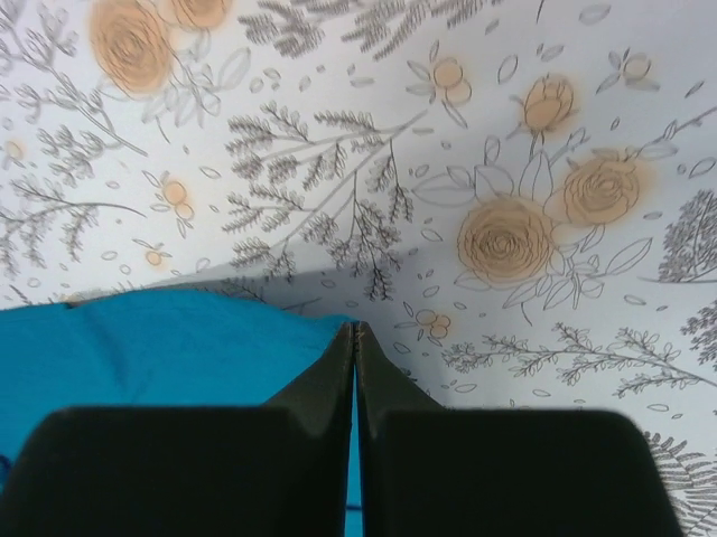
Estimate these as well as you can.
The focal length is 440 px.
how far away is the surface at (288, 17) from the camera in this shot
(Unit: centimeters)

Depth: 16.9 cm.

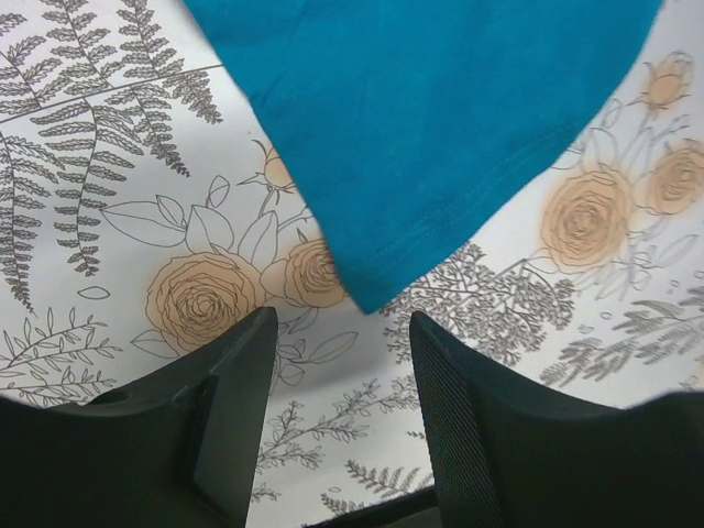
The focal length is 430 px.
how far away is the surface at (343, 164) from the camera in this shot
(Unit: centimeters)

Depth: 14.0 cm.

